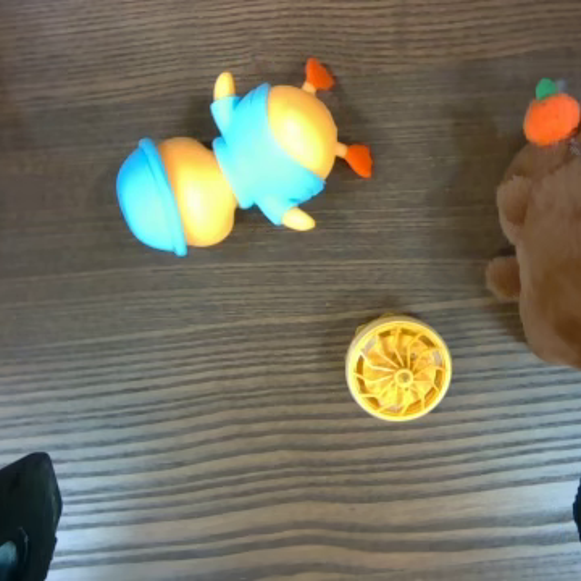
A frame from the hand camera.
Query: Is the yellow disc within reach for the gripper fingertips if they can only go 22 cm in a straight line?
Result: Yes
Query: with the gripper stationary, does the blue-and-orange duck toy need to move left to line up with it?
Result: No
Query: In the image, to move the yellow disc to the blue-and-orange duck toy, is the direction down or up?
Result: Up
